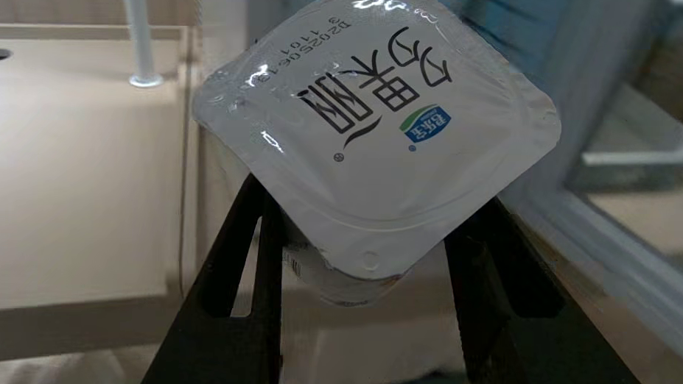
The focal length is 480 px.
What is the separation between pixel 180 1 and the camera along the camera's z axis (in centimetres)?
96.8

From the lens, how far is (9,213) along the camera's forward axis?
551 millimetres

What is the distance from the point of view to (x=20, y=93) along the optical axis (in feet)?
2.504

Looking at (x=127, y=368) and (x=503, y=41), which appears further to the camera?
(x=127, y=368)

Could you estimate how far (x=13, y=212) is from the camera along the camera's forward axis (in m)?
0.554

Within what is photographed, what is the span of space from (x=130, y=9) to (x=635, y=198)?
0.830 meters

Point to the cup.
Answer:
(376, 123)

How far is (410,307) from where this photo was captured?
0.595 metres

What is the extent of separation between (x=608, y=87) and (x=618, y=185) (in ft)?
0.973

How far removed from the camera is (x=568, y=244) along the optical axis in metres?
0.569

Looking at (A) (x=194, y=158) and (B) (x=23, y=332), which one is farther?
(A) (x=194, y=158)

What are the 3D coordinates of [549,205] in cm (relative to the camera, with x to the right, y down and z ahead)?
(25.1, 1.7, 59.5)

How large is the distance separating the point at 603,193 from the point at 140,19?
764mm

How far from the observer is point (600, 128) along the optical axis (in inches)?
20.88

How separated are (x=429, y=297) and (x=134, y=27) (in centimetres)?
62.0

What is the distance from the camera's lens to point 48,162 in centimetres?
63.4

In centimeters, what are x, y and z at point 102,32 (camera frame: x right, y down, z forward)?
(-47.6, -31.9, 94.9)

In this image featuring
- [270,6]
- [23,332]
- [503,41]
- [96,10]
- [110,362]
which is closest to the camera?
[270,6]
